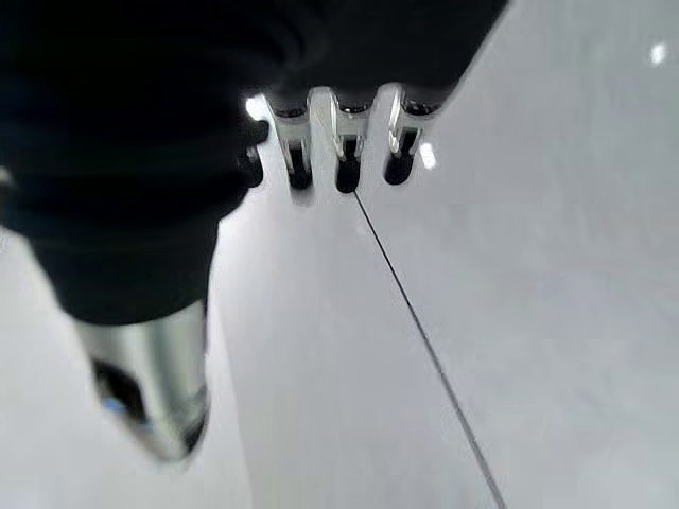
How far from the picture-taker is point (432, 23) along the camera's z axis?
0.073 m

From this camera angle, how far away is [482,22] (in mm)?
74

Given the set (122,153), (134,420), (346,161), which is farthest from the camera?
(346,161)

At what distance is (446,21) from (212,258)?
0.073 m

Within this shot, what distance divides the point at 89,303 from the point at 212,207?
0.027 metres

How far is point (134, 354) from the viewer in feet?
0.210

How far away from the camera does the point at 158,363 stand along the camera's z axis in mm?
65

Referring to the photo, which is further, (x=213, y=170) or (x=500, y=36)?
(x=500, y=36)

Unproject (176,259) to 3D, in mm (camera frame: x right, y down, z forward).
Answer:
(-27, -2, 62)

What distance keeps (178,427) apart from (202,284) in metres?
0.035

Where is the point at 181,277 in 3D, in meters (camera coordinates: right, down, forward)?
(-0.027, 0.001, 0.064)

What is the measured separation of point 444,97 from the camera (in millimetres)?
100

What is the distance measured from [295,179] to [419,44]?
116mm

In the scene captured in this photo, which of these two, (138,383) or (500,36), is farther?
(500,36)

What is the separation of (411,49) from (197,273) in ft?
0.224

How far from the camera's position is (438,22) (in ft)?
0.238

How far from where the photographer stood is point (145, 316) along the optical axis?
6.0 cm

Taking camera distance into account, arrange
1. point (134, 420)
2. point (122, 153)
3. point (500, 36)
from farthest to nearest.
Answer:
point (500, 36), point (134, 420), point (122, 153)

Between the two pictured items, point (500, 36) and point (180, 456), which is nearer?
point (180, 456)

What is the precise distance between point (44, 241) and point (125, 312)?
1.6cm

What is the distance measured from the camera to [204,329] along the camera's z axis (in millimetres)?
83

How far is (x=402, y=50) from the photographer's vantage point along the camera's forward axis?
76 mm

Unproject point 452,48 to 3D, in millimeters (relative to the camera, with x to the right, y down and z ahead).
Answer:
(30, -51, 77)
